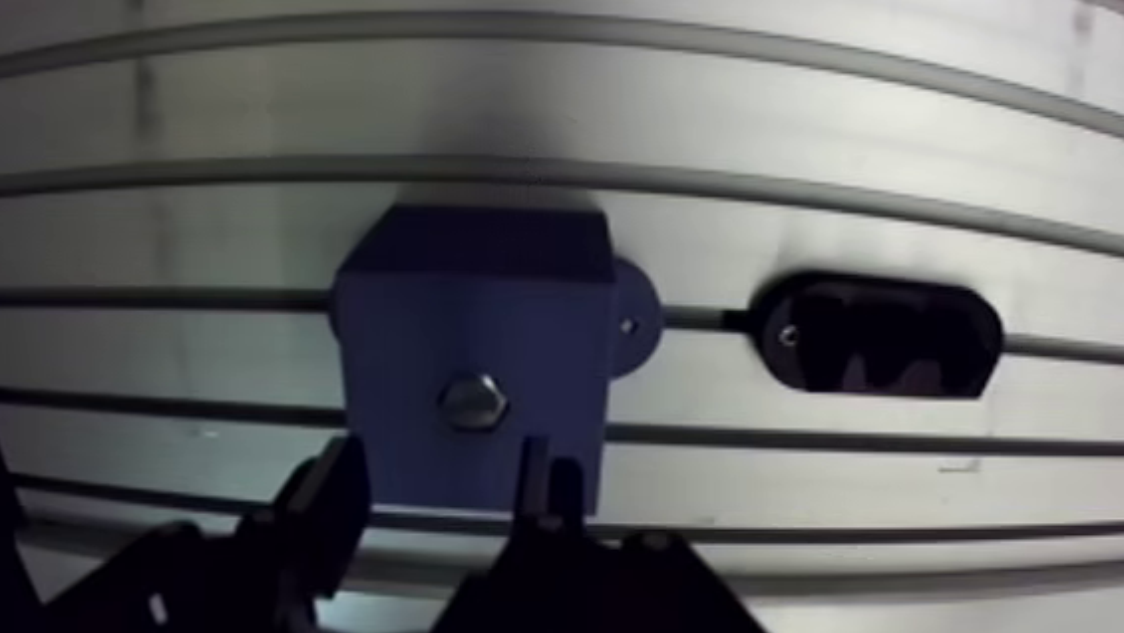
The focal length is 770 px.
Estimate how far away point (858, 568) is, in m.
0.34
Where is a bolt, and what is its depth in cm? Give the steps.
Pixel: (472, 403)
Endpoints: (440, 403), (508, 403)
Size in the image = 508 − 440 = 68 px
Physical size ≈ 1.9 cm
Depth = focal length × physical size / size in the image = 770 × 1.9 / 68 = 21.5 cm
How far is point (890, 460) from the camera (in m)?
0.31
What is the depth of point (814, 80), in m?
0.23
